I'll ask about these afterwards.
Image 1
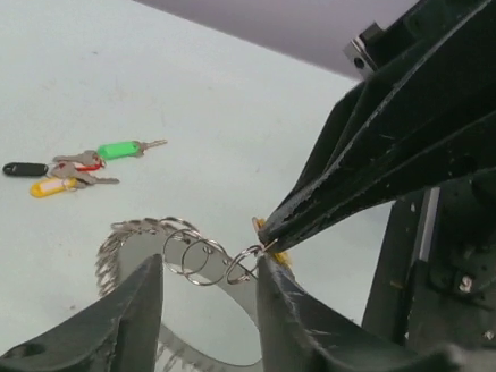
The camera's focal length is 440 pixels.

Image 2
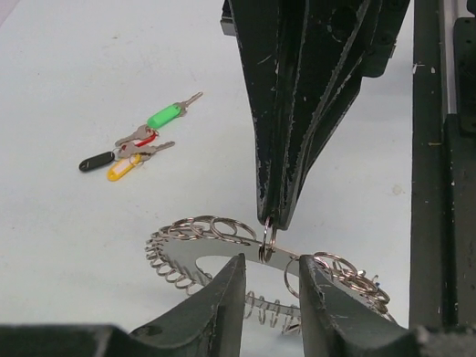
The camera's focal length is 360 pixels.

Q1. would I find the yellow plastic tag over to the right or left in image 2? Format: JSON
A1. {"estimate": "left"}

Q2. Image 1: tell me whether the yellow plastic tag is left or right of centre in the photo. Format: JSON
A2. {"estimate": "left"}

